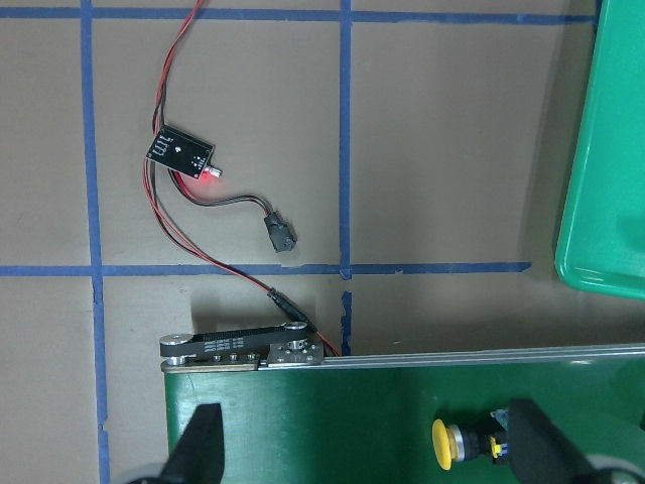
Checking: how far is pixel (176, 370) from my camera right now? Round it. I'd say 0.39 m.
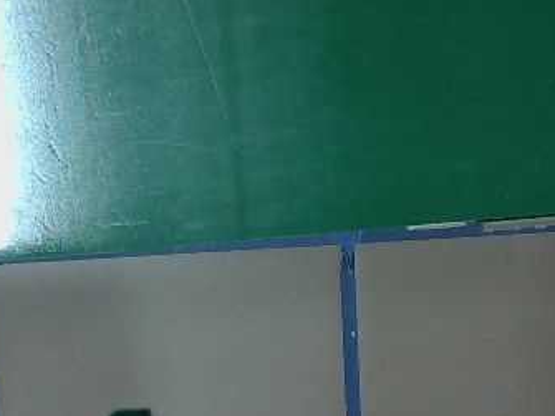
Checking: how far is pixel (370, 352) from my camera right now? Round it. I'd say 0.51 m.
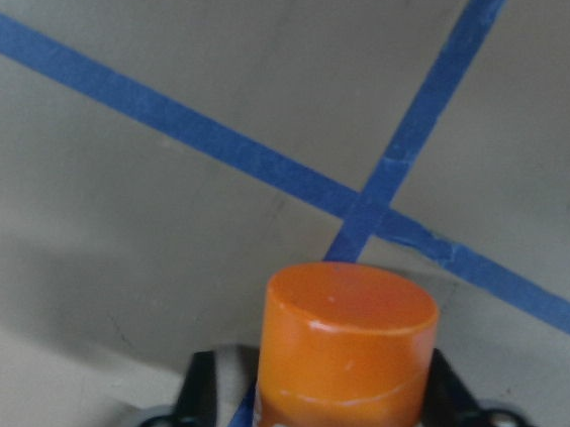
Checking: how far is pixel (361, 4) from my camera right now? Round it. I'd say 0.13 m.
